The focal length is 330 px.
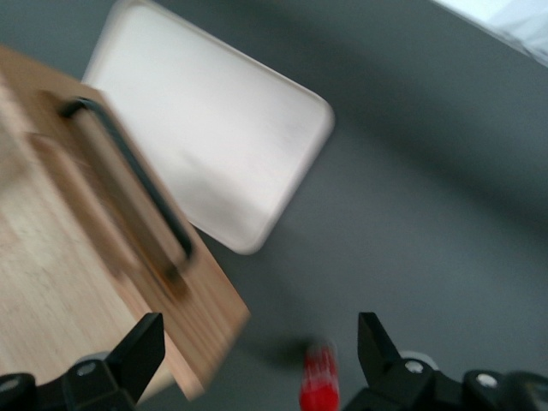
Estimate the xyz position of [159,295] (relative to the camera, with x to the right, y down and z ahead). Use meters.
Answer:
(-0.078, 0.060, 0.218)

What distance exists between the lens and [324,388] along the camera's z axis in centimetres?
40.5

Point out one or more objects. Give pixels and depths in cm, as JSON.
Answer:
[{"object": "drawer", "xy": [178, 289], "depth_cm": 24.0}, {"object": "handle", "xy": [139, 170], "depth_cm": 24.9}]

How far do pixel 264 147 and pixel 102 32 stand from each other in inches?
12.70

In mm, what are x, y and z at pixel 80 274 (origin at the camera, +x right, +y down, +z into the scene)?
(-186, 65, 309)

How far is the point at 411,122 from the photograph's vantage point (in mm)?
472

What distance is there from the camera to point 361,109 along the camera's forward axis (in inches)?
18.91

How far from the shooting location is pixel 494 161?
0.461 meters

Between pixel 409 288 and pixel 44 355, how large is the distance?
0.464m

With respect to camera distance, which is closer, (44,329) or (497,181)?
(44,329)

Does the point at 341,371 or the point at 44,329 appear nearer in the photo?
the point at 44,329

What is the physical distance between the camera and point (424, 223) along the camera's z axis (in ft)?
1.588

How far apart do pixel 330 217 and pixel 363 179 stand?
0.074m

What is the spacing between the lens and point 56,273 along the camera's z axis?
0.317m

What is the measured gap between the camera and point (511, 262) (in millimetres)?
472

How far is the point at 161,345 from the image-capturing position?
0.138 metres

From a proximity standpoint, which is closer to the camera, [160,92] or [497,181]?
[497,181]

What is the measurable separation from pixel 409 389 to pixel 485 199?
1.533ft
